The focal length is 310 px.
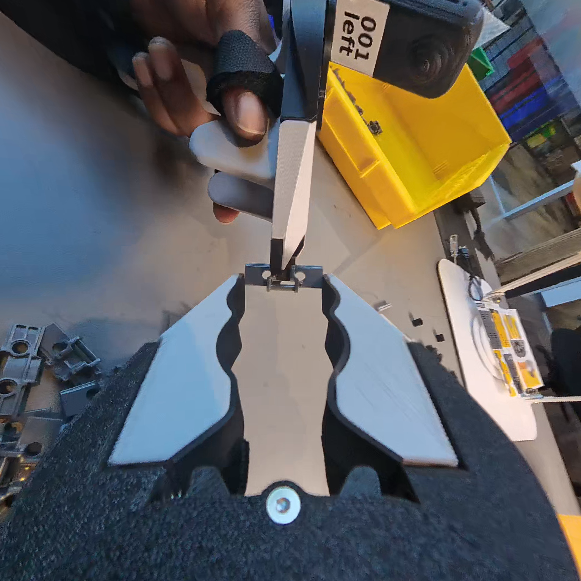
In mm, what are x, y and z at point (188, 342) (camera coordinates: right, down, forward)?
(-31, 16, 91)

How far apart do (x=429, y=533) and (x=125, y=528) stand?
48mm

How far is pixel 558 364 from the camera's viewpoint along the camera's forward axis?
1.583m

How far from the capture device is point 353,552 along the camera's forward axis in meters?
0.044

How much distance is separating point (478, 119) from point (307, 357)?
0.469 meters

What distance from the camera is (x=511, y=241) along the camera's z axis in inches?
128.19

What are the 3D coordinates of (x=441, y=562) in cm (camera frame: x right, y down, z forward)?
(2.2, 4.0, 4.3)

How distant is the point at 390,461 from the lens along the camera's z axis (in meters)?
0.061

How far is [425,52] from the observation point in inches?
7.19

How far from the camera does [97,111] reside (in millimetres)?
191

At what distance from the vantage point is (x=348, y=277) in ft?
0.930

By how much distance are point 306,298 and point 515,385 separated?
0.332 meters

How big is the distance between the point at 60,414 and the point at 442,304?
38.0 cm

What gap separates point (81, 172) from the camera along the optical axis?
0.560 feet

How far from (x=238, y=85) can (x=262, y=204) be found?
2.15 inches

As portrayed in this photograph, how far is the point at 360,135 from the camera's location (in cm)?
29.2

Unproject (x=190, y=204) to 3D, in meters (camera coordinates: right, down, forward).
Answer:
(-0.067, -0.056, 0.207)

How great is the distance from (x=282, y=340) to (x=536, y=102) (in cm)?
536.2
